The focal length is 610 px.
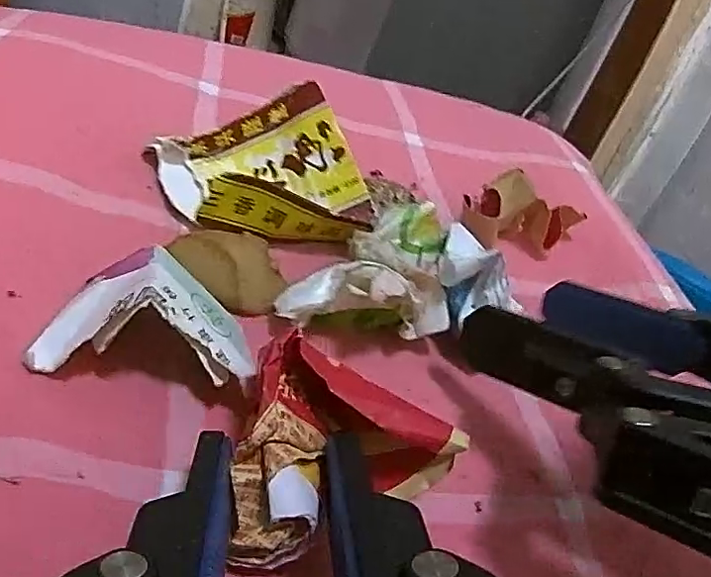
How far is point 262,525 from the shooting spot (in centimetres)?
10.5

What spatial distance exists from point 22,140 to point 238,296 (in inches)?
3.93

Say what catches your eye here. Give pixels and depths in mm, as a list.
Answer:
- red wrapper (319, 431): 114 mm

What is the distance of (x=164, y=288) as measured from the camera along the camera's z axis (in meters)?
0.13

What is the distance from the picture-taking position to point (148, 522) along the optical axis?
8.5 cm

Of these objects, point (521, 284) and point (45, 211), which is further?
point (521, 284)

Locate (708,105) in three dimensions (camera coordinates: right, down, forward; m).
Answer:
(0.616, -0.309, 0.884)

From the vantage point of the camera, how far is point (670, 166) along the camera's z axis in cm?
96.9

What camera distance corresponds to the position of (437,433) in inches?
4.88

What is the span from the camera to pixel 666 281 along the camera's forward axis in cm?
26.5

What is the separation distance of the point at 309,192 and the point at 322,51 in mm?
1214

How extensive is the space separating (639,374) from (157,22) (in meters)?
0.67

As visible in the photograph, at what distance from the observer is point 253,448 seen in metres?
0.11

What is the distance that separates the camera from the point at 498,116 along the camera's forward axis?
362 millimetres

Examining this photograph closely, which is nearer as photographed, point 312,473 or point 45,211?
point 312,473

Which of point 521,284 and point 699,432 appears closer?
point 699,432

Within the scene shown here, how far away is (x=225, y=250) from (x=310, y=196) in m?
0.04

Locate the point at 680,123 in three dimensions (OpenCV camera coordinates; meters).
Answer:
(0.564, -0.277, 0.906)
